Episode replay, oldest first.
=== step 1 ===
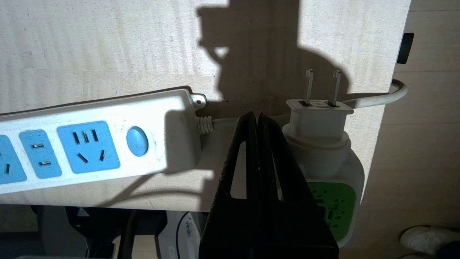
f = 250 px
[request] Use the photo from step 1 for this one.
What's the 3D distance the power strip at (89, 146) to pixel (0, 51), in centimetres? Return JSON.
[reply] {"estimate_cm": 9.3}
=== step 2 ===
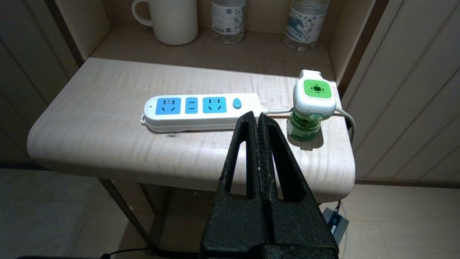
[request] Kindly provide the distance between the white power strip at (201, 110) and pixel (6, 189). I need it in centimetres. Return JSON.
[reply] {"estimate_cm": 126.5}
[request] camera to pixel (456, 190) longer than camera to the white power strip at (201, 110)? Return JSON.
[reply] {"estimate": true}
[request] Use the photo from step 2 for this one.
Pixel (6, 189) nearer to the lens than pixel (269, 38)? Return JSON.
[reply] {"estimate": false}
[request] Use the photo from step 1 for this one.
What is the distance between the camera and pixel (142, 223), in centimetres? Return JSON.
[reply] {"estimate_cm": 103.2}
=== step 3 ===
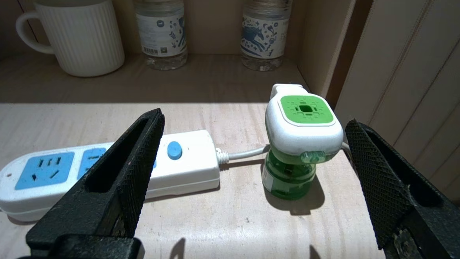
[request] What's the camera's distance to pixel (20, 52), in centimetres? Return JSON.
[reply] {"estimate_cm": 41.8}
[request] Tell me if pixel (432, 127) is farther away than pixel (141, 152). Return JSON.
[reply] {"estimate": true}
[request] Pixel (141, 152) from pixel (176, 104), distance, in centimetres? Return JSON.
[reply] {"estimate_cm": 23.8}
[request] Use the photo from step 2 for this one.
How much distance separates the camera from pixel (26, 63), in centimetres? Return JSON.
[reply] {"estimate_cm": 71.2}
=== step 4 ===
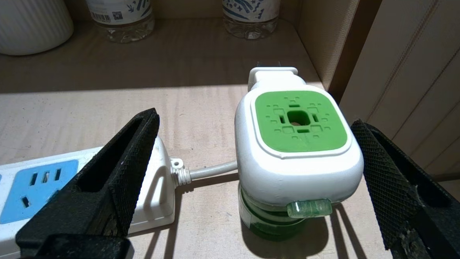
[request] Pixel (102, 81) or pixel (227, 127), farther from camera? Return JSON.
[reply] {"estimate": "pixel (102, 81)"}
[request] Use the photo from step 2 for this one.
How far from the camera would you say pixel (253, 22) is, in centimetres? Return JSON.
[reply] {"estimate_cm": 55.0}
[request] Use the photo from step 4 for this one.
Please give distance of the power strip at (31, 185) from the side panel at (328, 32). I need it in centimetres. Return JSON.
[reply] {"estimate_cm": 25.8}
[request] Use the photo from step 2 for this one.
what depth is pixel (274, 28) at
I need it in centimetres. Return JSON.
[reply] {"estimate_cm": 55.2}
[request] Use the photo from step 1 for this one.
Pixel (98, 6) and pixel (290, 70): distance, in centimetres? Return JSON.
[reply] {"estimate_cm": 13.9}
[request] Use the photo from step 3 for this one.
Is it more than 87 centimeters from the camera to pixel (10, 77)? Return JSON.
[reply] {"estimate": false}
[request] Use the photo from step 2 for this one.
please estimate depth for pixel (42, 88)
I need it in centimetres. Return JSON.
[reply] {"estimate_cm": 78.2}
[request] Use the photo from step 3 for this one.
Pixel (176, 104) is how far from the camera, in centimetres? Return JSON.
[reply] {"estimate_cm": 32.6}
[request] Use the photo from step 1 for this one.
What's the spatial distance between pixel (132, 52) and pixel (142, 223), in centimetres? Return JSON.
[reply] {"estimate_cm": 100.5}
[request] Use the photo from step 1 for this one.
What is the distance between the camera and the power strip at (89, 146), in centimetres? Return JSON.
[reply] {"estimate_cm": 17.6}
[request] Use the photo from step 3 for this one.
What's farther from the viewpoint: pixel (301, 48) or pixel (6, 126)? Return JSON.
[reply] {"estimate": "pixel (301, 48)"}
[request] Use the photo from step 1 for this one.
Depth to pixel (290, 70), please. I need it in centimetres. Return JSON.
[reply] {"estimate_cm": 18.3}
